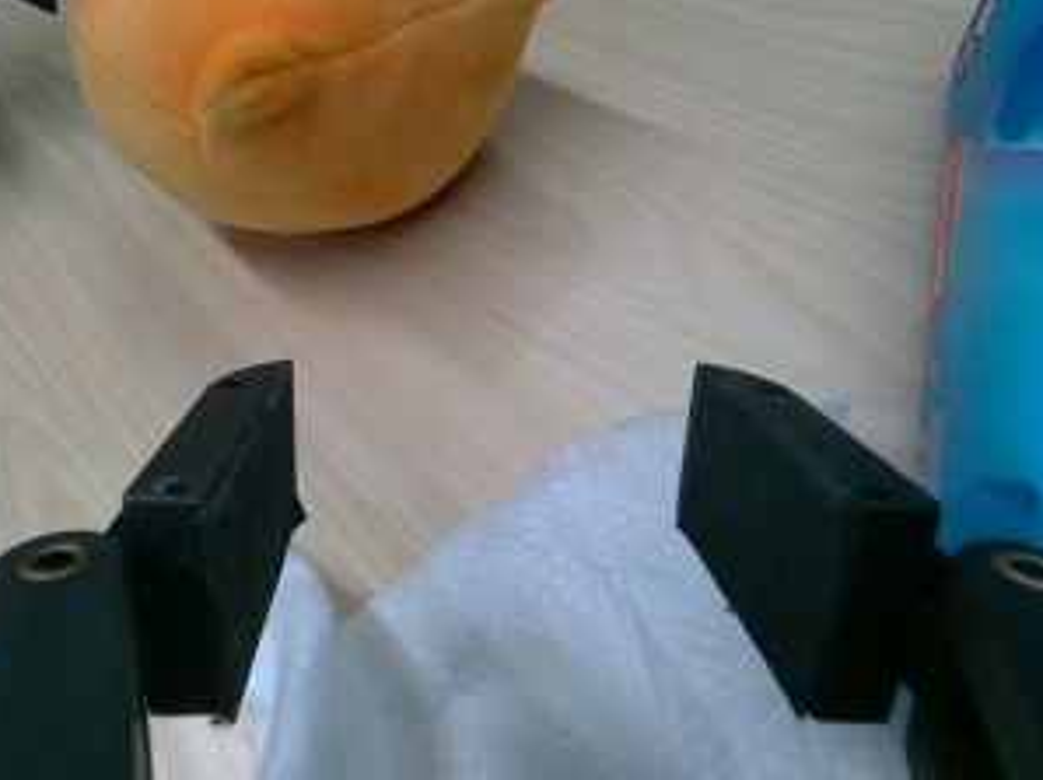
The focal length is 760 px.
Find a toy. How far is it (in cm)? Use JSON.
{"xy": [295, 68], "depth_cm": 17.8}
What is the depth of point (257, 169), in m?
0.196
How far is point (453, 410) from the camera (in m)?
0.196
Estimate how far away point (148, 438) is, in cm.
21.7
